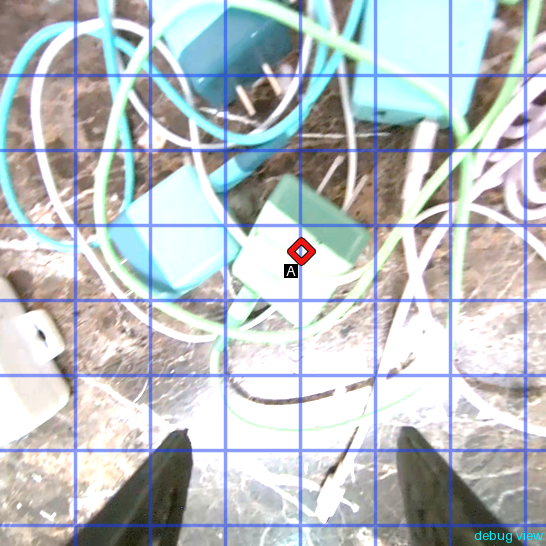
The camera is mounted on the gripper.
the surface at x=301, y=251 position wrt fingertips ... 2mm to the right, then 42mm up, then 45mm forward
